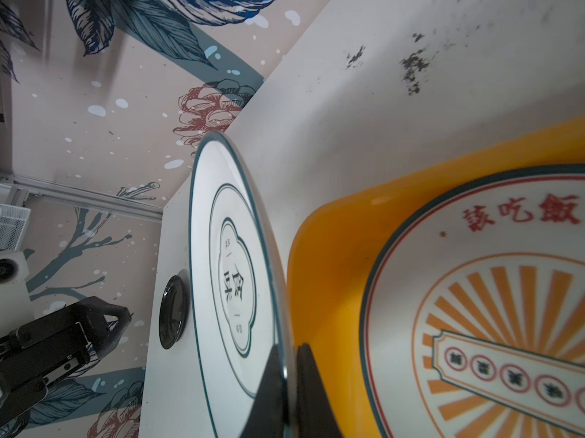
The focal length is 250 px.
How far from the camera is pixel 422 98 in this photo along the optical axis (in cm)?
23.9

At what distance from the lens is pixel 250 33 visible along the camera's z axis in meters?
0.428

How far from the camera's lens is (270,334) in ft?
0.409

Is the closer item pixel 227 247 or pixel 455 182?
pixel 455 182

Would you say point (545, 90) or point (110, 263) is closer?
point (545, 90)

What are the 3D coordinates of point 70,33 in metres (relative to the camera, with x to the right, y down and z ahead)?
(-0.372, -0.291, 0.404)

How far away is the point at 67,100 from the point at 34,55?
0.292 feet

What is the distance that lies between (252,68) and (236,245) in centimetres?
43.8

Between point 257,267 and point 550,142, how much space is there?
0.489 ft

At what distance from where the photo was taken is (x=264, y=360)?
132mm

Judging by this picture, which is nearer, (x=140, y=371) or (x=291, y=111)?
(x=291, y=111)

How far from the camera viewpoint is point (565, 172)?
113 mm

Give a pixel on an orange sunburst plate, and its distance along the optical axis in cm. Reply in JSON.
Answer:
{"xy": [510, 303], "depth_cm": 12.7}

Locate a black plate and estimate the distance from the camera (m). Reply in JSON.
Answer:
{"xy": [172, 310], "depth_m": 0.586}

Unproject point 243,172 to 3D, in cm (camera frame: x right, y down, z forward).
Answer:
(-2.2, -2.0, 11.1)

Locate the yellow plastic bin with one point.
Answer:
(329,243)

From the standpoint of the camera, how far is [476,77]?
8.15 inches

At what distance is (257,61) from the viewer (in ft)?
1.541

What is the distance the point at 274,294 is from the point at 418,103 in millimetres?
243

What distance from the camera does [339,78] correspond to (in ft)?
1.082
